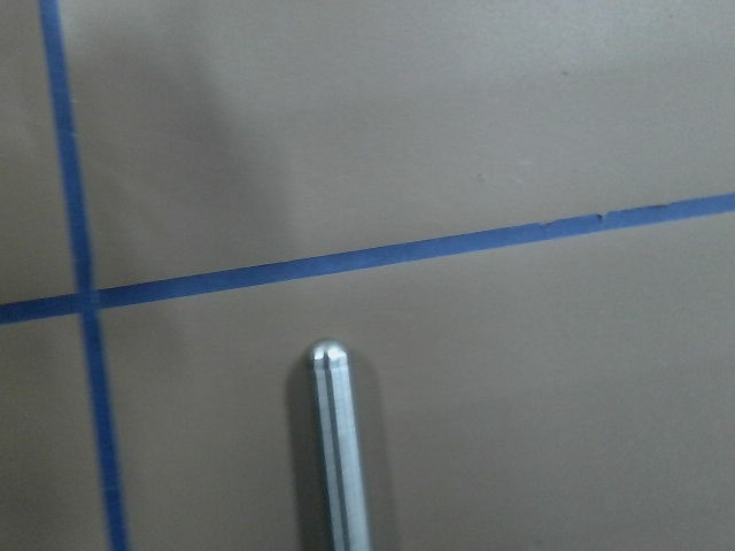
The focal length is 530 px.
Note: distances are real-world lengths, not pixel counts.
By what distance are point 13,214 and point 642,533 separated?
360mm

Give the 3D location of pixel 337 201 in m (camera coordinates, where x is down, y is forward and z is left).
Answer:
(-0.040, 0.274, 0.016)

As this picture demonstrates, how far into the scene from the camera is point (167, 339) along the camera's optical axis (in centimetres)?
26.7

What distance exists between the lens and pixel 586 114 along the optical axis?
28.3cm

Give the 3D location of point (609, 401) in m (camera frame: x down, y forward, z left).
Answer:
(0.064, 0.279, -0.126)

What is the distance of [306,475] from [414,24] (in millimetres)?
239

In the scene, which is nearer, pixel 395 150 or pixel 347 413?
pixel 347 413

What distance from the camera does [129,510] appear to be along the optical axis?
26.3 cm

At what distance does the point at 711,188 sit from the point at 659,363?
0.321ft

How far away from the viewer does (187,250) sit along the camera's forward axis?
10.60 inches

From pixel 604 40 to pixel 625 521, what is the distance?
254mm

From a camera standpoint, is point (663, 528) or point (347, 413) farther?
point (663, 528)

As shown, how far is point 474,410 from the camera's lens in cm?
27.4

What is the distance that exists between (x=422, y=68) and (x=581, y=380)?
7.20 inches

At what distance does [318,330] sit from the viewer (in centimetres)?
27.1

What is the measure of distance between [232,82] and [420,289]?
0.471 feet

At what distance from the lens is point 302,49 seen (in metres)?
0.28

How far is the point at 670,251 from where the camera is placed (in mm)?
283

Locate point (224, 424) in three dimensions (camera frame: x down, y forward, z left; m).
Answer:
(0.073, 0.267, 0.072)

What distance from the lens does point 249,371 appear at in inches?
10.58
